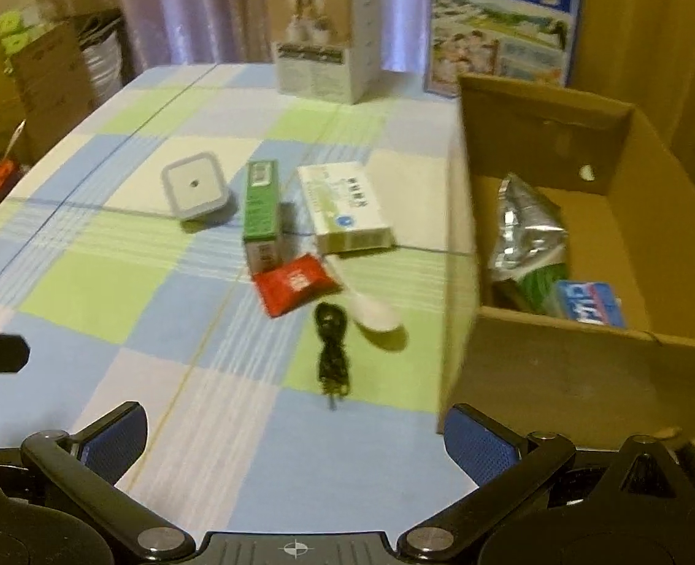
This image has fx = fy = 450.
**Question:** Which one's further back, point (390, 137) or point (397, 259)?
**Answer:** point (390, 137)

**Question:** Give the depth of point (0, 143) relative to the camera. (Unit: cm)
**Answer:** 104.0

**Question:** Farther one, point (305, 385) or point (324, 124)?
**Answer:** point (324, 124)

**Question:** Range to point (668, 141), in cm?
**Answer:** 71.7

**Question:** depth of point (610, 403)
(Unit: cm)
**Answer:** 25.0

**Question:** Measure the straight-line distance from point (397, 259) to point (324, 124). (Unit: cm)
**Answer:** 28.2

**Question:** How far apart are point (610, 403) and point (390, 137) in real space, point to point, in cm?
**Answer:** 44.7

